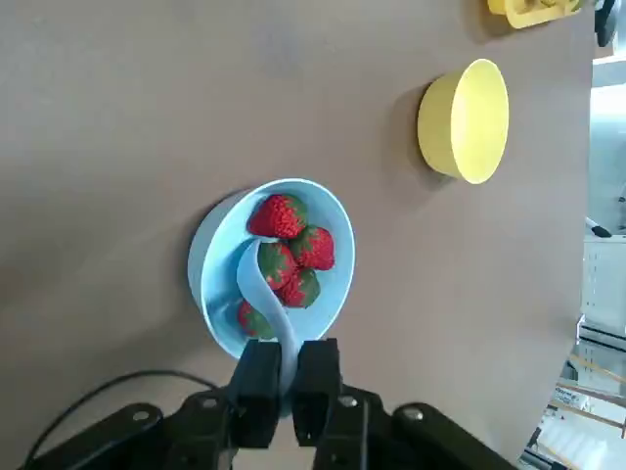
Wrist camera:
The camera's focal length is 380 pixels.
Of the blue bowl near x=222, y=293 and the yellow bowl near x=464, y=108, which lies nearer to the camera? blue bowl
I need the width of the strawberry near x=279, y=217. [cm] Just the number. 3.3
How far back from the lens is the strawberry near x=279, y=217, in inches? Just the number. 9.6
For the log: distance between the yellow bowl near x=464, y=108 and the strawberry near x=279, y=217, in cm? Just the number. 29.0
